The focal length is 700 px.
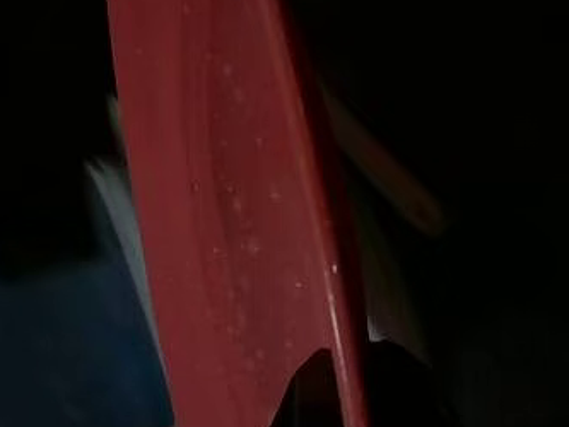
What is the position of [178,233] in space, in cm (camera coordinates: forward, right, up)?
(22.4, -3.4, -0.6)

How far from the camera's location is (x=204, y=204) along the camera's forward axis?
20.1 cm

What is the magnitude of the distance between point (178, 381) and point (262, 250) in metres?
0.091

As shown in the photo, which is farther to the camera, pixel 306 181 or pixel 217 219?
pixel 217 219

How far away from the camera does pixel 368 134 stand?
0.307 meters

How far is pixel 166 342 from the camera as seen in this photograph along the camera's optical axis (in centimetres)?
24.5

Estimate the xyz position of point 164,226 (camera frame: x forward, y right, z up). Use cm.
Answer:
(23.3, -4.0, -0.4)

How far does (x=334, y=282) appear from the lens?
71mm

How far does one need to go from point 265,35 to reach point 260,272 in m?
0.105

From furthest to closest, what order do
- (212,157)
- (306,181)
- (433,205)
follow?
1. (433,205)
2. (212,157)
3. (306,181)

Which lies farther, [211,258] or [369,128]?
[369,128]

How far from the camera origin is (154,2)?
0.194 meters

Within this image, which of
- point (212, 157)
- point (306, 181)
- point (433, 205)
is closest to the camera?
point (306, 181)

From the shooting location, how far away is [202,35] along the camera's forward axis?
17.1cm

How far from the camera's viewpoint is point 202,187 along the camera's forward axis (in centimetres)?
19.9

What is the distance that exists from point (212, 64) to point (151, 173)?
7.1cm

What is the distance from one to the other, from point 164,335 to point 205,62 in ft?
0.361

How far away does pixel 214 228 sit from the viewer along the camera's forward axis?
198 mm

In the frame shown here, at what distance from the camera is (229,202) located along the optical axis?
183mm

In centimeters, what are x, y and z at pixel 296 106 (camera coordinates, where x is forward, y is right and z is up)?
(7.1, 0.1, 1.1)

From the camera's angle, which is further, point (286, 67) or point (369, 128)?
point (369, 128)

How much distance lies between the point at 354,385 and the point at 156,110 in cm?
15.8
